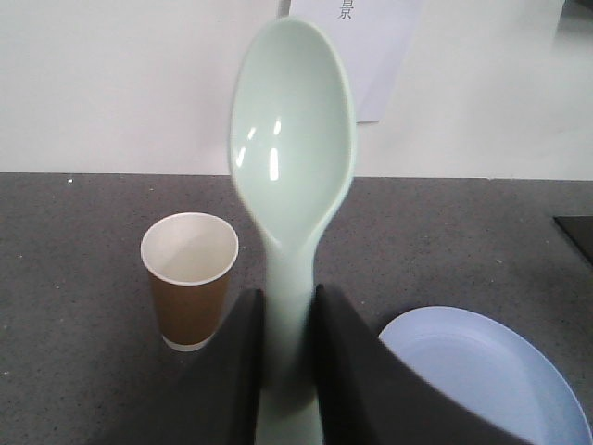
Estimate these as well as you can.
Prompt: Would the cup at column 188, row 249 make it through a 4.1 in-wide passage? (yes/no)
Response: Yes

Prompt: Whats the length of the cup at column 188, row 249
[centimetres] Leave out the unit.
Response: 14.0

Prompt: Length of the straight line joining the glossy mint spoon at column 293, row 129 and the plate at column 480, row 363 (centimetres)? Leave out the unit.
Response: 48.7

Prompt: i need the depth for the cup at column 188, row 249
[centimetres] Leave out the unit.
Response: 47.5

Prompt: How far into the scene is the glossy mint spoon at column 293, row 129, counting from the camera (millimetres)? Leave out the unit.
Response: 131

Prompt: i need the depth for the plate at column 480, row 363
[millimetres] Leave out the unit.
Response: 521

